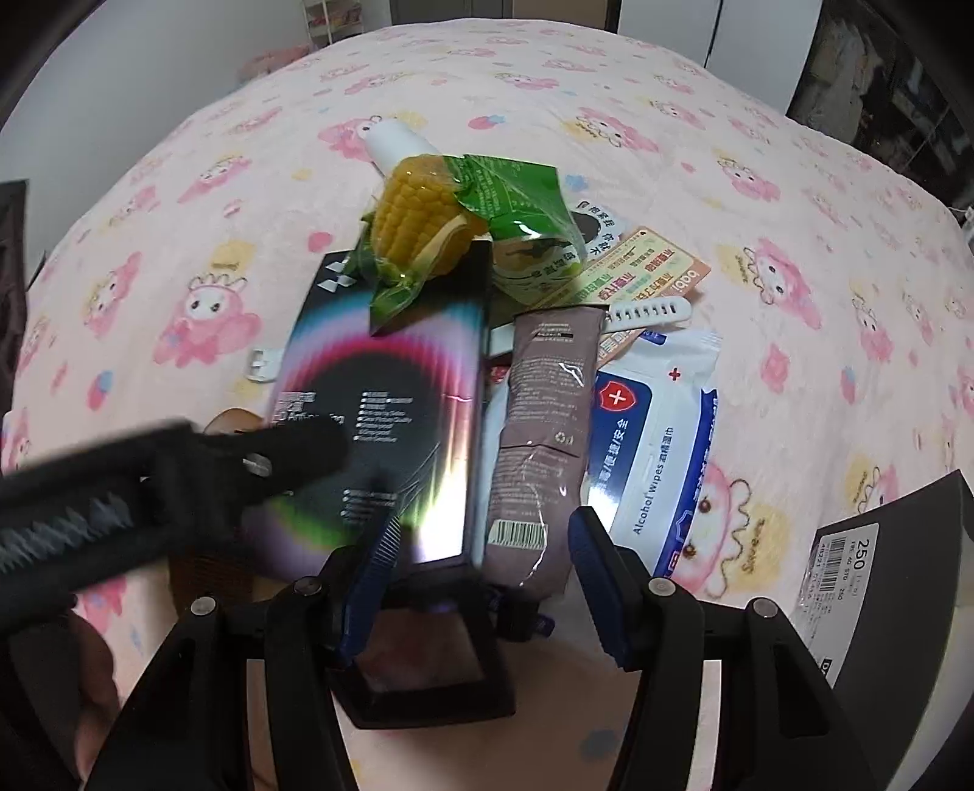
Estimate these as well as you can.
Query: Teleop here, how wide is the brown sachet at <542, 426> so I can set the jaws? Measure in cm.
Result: About 3 centimetres
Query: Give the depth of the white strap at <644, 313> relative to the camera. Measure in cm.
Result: About 18 centimetres
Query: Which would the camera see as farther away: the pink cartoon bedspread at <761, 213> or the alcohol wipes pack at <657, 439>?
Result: The pink cartoon bedspread
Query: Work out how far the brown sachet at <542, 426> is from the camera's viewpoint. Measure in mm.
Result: About 139 millimetres
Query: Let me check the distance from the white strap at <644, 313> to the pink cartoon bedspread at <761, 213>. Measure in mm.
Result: About 217 millimetres
